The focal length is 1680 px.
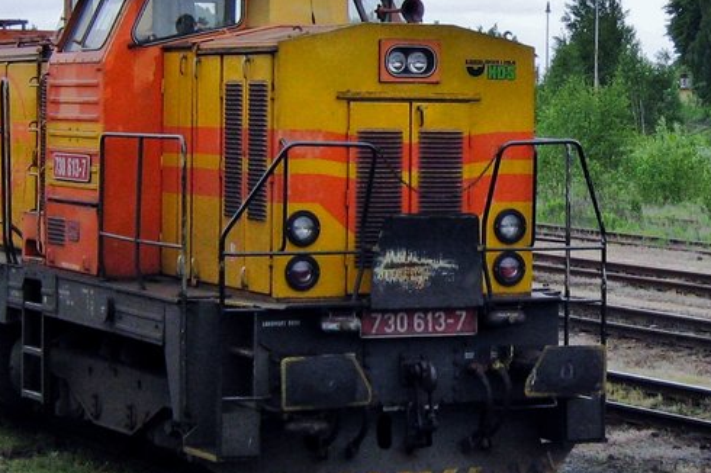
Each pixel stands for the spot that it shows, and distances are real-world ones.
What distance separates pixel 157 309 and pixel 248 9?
205 centimetres

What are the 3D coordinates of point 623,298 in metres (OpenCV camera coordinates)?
(3.35, 0.78, 21.03)

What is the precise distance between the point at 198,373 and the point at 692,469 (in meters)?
4.04

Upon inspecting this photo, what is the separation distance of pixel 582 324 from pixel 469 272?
7371mm

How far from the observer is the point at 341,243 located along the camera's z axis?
9713 mm

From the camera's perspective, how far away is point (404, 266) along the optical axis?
935cm

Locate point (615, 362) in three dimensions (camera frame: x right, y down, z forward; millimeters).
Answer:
(2498, 1206, 16084)

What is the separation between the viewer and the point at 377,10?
10446mm

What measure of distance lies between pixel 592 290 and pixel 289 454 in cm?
1263

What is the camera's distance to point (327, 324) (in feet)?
30.3

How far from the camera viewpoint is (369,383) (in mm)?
9255

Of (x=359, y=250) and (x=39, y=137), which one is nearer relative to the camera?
(x=359, y=250)

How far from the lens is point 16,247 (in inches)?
470

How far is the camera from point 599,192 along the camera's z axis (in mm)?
35497

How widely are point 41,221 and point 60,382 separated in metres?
1.11

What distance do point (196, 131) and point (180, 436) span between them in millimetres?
1883

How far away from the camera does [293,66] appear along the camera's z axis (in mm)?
9461

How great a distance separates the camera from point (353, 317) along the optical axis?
9334mm

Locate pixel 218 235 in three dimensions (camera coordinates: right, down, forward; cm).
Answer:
(-83, 0, 1014)

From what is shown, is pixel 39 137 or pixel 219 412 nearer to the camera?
pixel 219 412
